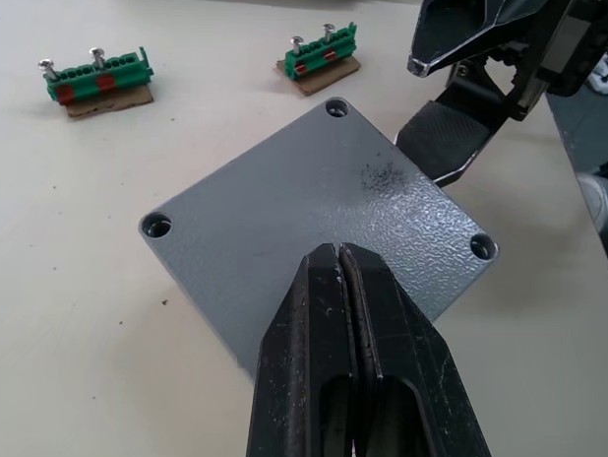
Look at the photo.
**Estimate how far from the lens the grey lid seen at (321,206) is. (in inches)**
4.4 inches, roughly.

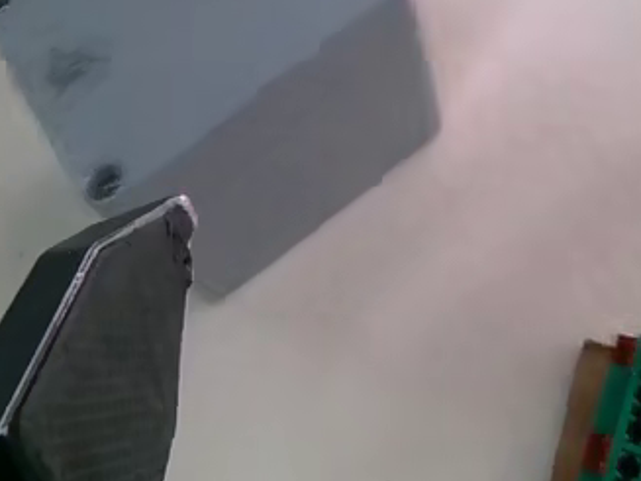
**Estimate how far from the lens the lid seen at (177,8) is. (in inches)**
6.1 inches, roughly.

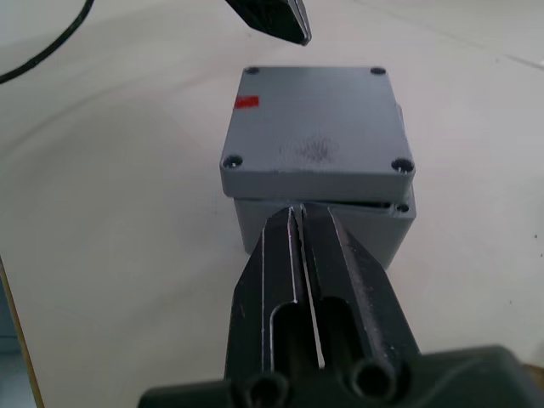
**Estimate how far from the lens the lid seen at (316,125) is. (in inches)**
4.8 inches, roughly.

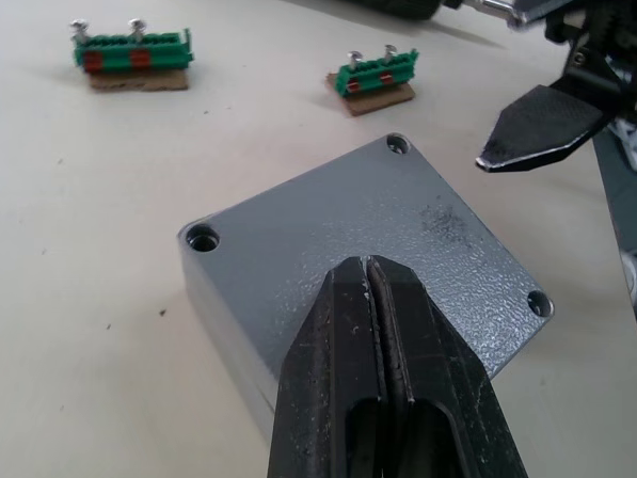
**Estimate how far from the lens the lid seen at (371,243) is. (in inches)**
4.4 inches, roughly.

